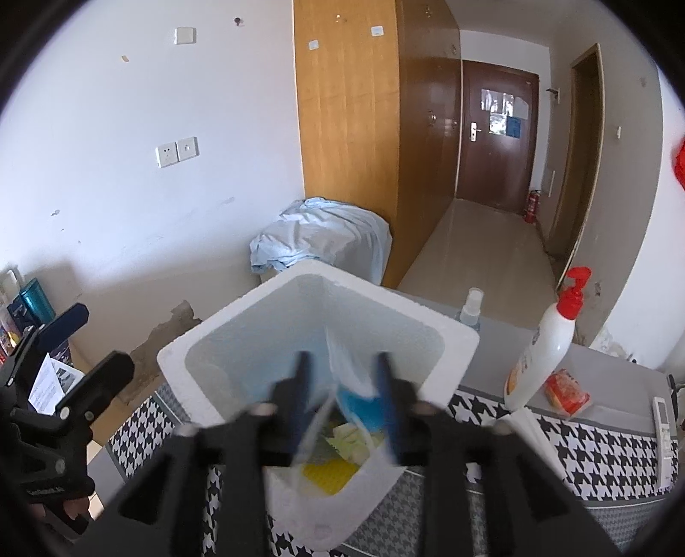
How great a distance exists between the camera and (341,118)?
1127 millimetres

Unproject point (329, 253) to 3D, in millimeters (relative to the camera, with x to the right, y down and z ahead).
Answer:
(-58, -156, 1064)

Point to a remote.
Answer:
(666, 433)

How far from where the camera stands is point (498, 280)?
174.4 cm

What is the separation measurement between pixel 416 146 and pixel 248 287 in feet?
4.046

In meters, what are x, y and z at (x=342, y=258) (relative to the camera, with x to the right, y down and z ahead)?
(-0.004, -0.140, 1.106)

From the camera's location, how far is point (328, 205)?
4.646 ft

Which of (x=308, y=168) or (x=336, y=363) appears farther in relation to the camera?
(x=308, y=168)

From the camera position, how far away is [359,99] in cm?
101.8

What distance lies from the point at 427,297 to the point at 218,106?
1.570 meters

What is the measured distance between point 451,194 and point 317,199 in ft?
7.598

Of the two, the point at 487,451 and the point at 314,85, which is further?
the point at 314,85

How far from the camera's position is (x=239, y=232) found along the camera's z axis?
118.0 centimetres

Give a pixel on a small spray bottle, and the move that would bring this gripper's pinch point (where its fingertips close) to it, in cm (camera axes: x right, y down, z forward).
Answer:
(471, 309), offset (14.2, -1.7, 13.9)

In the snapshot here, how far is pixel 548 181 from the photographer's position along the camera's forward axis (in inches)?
85.32

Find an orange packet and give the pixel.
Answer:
[567,392]

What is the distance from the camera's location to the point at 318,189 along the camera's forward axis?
1.456m

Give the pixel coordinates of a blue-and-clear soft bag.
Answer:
(355, 403)

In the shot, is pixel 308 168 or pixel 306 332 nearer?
pixel 306 332

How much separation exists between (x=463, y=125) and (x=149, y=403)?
3.786 metres

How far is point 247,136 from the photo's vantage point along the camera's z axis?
1.008 meters
